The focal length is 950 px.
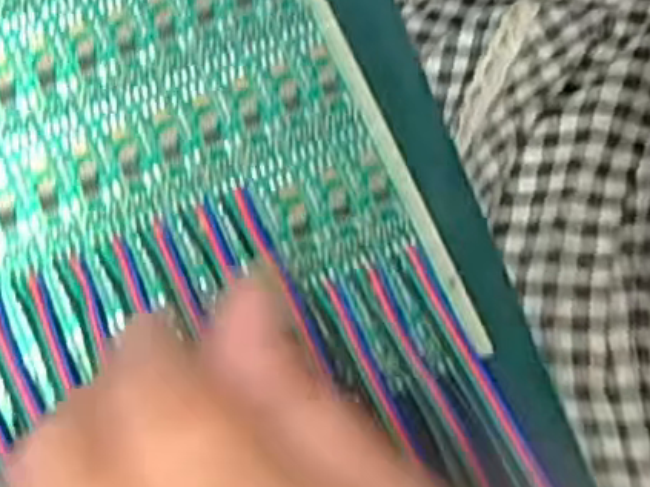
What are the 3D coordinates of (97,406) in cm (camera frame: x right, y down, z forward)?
(-4.0, 2.9, 17.0)

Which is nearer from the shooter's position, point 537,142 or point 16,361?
point 16,361

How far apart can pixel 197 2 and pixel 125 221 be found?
0.066 meters

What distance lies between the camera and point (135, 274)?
9.91 inches

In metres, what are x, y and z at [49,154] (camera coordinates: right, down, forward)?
(-0.074, -0.023, 0.250)

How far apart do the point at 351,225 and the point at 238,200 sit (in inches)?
1.22

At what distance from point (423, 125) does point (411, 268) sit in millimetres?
40

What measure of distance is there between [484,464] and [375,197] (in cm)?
7.1

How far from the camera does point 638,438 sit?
294 mm

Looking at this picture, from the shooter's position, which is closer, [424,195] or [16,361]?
[16,361]

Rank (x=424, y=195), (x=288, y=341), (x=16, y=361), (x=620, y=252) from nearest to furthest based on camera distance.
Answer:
(x=288, y=341) → (x=16, y=361) → (x=424, y=195) → (x=620, y=252)

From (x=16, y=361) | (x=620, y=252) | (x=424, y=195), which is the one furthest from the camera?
(x=620, y=252)

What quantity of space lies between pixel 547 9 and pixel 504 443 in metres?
0.168

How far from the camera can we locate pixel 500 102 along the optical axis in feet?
1.148

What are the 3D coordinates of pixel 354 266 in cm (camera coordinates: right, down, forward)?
(0.7, 0.6, 26.4)

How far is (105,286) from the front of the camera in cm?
25.0

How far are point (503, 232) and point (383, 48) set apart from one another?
0.268 feet

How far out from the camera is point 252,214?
0.259 meters

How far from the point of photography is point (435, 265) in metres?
0.268

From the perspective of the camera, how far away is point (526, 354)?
0.931 feet

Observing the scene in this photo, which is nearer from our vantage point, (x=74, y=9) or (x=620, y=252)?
(x=74, y=9)

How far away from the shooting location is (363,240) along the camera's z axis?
26.5 centimetres

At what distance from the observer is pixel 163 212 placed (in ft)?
0.837
